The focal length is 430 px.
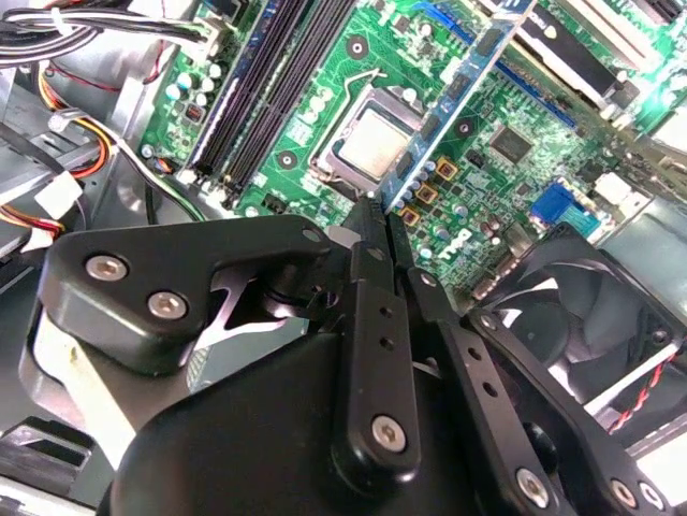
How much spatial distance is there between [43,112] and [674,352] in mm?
312

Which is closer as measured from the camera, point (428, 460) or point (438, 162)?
point (428, 460)

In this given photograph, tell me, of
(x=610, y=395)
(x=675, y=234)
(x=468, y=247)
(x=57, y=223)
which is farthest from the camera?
(x=468, y=247)

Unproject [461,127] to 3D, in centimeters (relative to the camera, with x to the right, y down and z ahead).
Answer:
(6.9, -7.3, 24.5)

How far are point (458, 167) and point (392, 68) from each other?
6.9 cm

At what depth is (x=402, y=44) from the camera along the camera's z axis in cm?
22.5

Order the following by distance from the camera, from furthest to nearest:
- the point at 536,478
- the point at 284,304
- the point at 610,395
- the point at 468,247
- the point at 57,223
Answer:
the point at 468,247, the point at 57,223, the point at 610,395, the point at 284,304, the point at 536,478

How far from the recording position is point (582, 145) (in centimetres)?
24.7

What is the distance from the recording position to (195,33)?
20.1 centimetres

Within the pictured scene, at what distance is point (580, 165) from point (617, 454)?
0.21 m

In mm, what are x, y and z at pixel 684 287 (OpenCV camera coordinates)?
(147, 14, 181)

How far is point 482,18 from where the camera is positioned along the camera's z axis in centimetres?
15.7

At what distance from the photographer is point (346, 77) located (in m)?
0.23

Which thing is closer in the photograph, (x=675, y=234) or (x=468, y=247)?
(x=675, y=234)

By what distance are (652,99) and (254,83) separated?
0.22 m

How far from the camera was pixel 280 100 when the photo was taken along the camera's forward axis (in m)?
0.24

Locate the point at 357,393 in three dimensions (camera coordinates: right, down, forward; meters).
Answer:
(0.003, 0.023, 0.070)

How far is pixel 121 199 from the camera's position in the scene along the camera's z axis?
0.29 meters

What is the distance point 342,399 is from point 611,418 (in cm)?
13.0

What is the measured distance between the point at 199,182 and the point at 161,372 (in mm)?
196

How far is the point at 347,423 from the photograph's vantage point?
65 mm

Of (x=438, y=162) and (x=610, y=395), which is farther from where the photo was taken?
(x=438, y=162)

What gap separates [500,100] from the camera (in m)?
0.24
